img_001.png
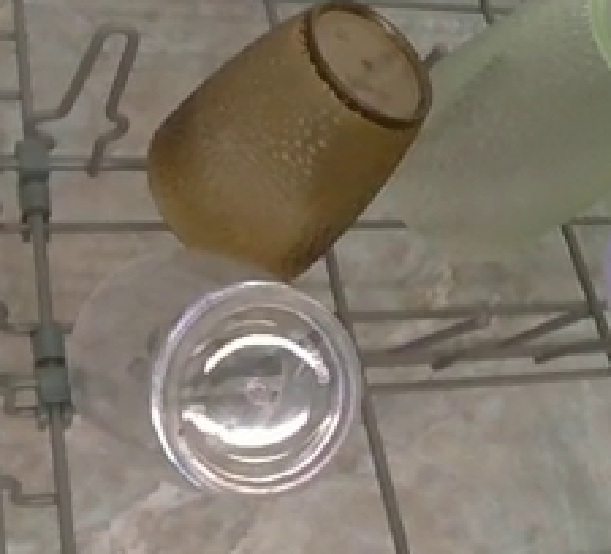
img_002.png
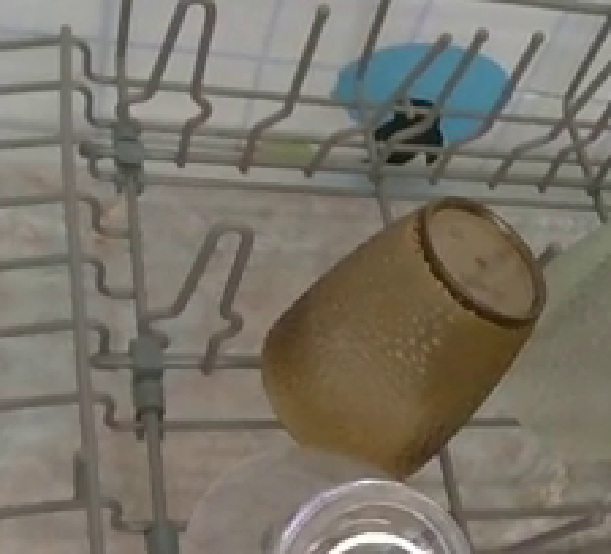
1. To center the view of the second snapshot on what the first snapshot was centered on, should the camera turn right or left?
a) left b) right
b
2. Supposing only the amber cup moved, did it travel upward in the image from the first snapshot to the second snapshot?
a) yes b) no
b
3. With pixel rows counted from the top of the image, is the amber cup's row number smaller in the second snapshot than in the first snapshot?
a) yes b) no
b
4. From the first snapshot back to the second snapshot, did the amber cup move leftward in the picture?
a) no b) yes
a
